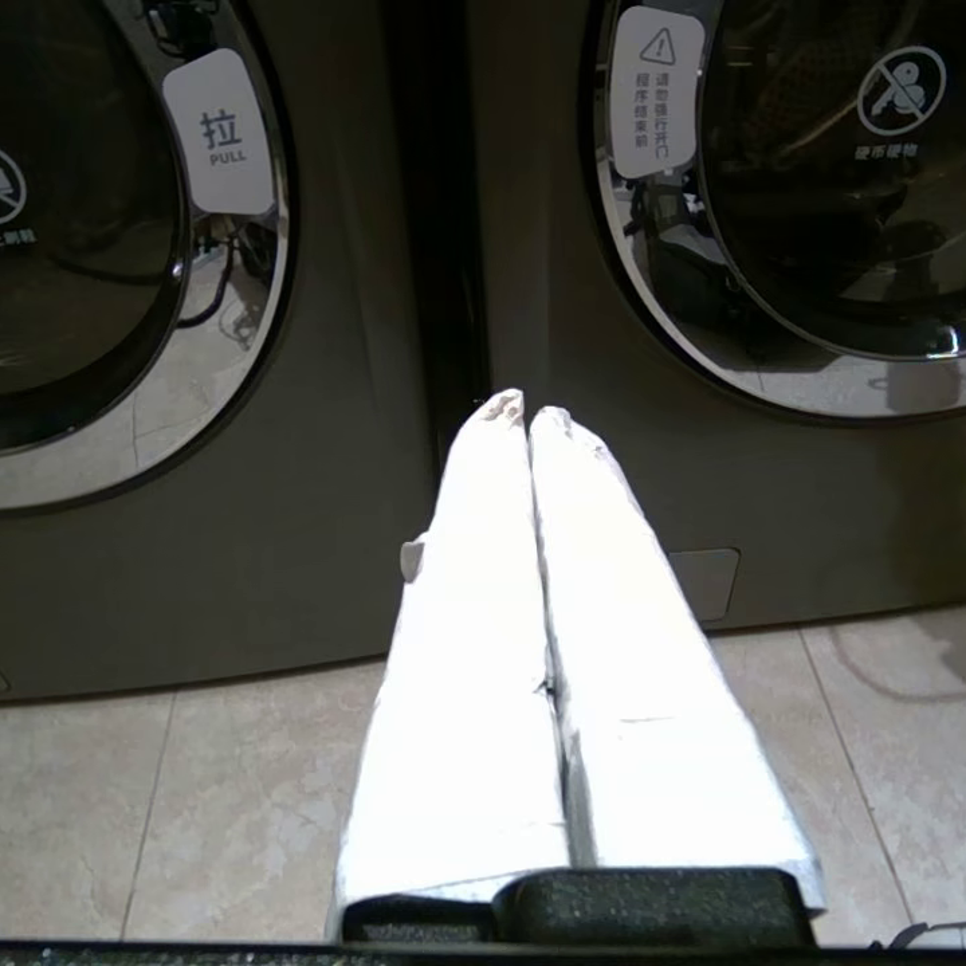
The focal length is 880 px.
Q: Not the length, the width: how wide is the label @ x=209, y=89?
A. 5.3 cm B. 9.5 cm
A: A. 5.3 cm
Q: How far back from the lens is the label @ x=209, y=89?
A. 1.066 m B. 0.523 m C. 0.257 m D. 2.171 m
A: B. 0.523 m
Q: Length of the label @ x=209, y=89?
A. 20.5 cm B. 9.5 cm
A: B. 9.5 cm
